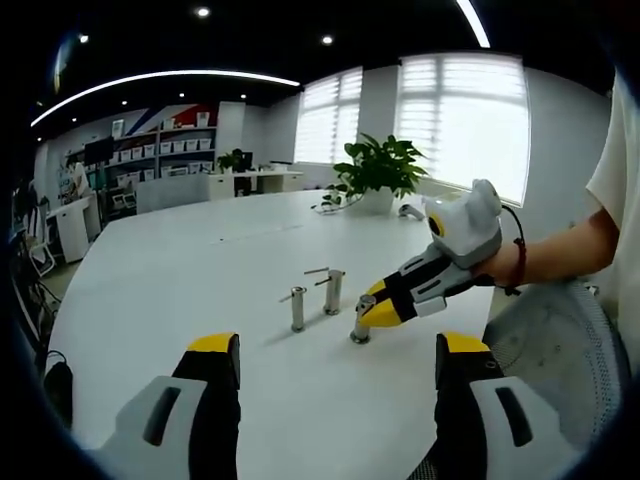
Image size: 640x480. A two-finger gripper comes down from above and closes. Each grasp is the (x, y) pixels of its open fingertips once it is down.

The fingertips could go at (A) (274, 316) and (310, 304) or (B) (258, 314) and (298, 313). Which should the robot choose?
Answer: A

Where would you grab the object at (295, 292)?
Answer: [[280, 307], [310, 312]]

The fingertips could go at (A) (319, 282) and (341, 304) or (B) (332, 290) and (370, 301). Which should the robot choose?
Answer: A

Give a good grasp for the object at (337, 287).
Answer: [[314, 287], [352, 297]]

